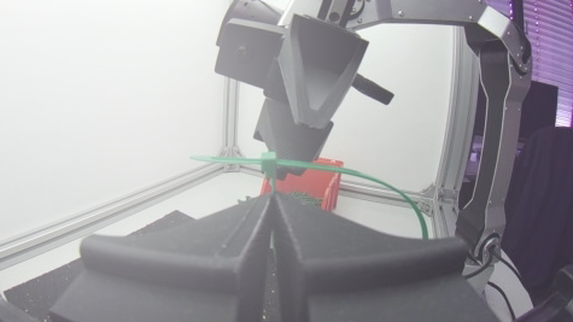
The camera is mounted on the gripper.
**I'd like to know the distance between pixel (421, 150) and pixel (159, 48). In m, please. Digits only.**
0.776

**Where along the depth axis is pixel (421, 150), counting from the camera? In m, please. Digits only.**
0.730

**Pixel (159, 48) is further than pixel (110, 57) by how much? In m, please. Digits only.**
0.125

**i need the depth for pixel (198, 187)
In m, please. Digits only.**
0.789

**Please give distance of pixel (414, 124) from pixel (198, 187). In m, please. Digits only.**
0.658

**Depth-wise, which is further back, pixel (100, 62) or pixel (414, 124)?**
pixel (414, 124)

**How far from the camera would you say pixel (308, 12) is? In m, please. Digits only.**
0.222

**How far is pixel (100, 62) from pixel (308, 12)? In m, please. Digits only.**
0.490

